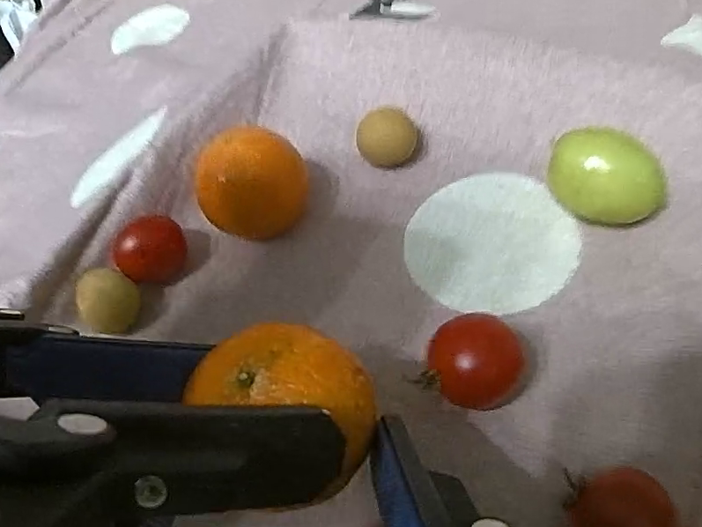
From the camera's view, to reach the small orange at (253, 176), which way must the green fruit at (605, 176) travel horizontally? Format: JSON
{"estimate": "left"}
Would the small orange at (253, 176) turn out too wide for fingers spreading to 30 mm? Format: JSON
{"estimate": true}
